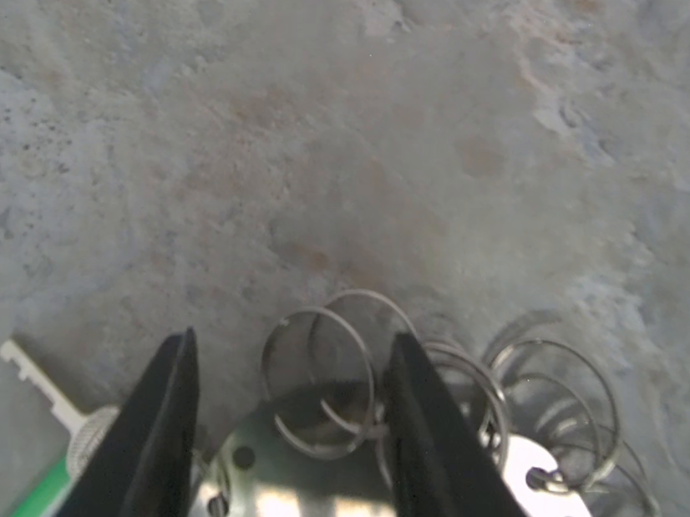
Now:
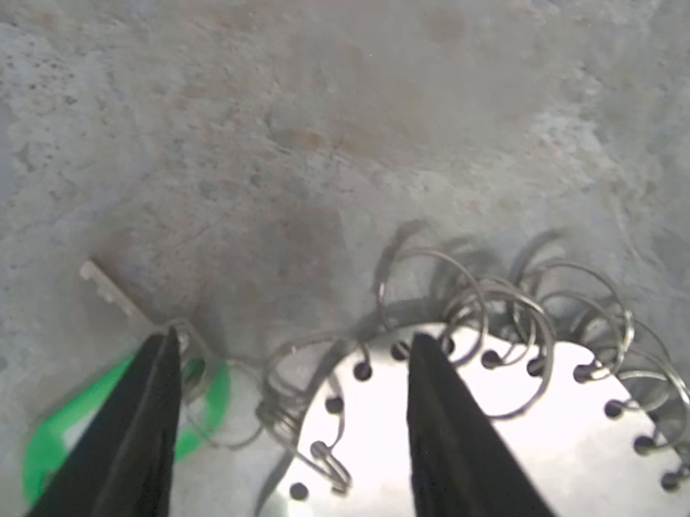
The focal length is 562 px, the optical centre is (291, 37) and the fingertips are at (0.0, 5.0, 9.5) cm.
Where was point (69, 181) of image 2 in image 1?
[46, 257]
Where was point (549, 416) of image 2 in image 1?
out of view
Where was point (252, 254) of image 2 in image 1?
[232, 376]
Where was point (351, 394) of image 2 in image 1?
out of view
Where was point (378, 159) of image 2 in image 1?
[388, 294]
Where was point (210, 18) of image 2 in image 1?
[226, 106]
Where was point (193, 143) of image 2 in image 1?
[186, 239]
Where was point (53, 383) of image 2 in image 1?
out of view
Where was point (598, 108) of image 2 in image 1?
[646, 281]
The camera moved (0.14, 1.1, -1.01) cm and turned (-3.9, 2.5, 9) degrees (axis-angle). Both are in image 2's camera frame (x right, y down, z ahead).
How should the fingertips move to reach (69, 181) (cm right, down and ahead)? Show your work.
In image 1: (46, 257)
Lens distortion: small
Without the rotation = (46, 257) rotated by (3.9, -2.5, -9) degrees = (58, 255)
Shift in y = 255 - 181 = 74 px
Pixels from centre = 255 - 37 = 218 px
Depth = (focal length · move down - pixels from centre · move ahead) / shift = (562 · 1.1 - 218 · (-1.01)) / 74 = (618.2 - (-220.18)) / 74 = 838.38 / 74 = 11.3 cm
Right of the camera ≈ -4.5 cm
Down from the camera ≈ 2.7 cm
From the fingertips = (right, down, depth) - fingertips = (-4.5, 2.7, 11.3) - (0.0, 5.0, 9.5) = (-4.5, -2.3, 1.8) cm
Is that point where the fingertips would close? no
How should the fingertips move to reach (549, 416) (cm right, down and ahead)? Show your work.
In image 1: out of view, so can't triangulate
Depth by eye ≈ 12.2 cm
Right of the camera ≈ 5.6 cm
Down from the camera ≈ 7.7 cm
From the fingertips = (right, down, depth) - fingertips = (5.6, 7.7, 12.2) - (0.0, 5.0, 9.5) = (5.6, 2.7, 2.7) cm
Is that point where the fingertips would close? no
